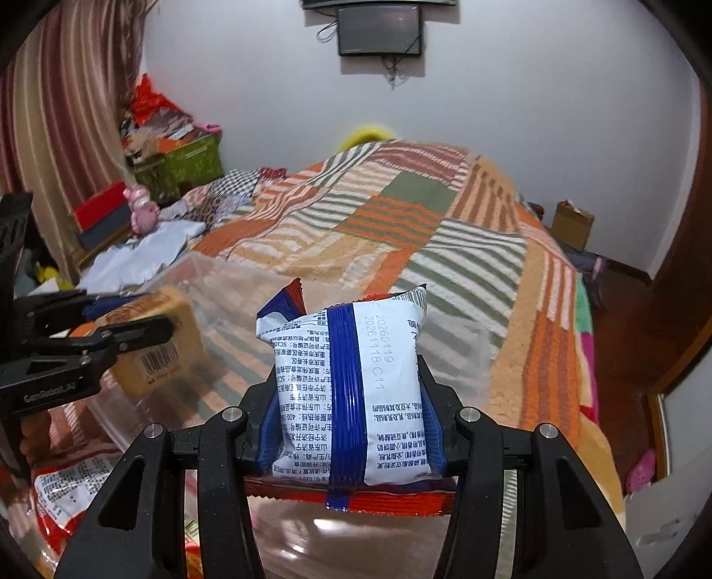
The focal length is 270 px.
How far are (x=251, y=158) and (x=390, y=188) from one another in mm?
1447

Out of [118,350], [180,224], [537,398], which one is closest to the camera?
[118,350]

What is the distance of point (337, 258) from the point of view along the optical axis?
0.930ft

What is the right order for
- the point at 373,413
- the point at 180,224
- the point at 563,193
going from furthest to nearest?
the point at 563,193, the point at 180,224, the point at 373,413

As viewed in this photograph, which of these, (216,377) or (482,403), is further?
(216,377)

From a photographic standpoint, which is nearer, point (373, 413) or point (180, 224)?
point (373, 413)

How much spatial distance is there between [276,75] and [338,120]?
0.46 m

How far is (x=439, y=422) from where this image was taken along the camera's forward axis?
2.86 inches

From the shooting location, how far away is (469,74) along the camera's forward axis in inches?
34.48

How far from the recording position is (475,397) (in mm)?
119

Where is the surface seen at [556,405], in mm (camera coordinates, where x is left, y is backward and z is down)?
(-185, -176, 96)

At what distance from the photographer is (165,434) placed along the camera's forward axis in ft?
0.20

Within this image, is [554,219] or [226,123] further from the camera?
[226,123]

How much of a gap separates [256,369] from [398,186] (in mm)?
354

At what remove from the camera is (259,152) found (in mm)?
1457

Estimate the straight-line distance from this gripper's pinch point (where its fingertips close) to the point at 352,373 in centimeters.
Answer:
4.4

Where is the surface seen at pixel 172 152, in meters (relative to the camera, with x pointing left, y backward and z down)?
(0.932, -1.100, -0.761)

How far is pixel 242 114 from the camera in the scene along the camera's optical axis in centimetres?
129.7

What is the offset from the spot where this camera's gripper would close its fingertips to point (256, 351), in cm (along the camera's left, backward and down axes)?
(8.2, -10.2, 1.3)

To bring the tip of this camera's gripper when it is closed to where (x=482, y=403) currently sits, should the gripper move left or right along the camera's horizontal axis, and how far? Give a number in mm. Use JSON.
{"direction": "right", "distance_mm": 65}

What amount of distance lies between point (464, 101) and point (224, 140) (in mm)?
1429

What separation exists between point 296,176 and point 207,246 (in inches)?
11.16

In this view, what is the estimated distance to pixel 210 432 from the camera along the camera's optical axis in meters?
0.06

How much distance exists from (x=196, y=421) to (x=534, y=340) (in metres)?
0.32

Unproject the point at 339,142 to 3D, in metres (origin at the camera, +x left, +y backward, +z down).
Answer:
(0.043, -1.321, -0.825)

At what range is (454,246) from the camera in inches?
11.79

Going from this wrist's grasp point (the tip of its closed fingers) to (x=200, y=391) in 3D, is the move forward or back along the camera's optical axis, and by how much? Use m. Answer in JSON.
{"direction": "forward", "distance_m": 0.059}
